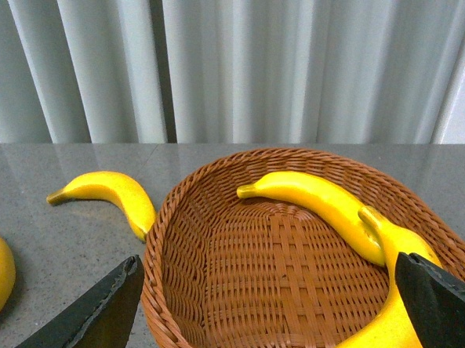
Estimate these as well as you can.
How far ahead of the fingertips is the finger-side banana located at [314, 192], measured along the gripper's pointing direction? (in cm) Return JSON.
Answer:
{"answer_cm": 24.1}
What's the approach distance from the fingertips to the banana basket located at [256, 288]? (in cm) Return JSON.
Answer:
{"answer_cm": 12.6}
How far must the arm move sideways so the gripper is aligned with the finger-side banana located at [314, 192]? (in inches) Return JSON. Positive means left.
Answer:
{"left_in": -3.3}
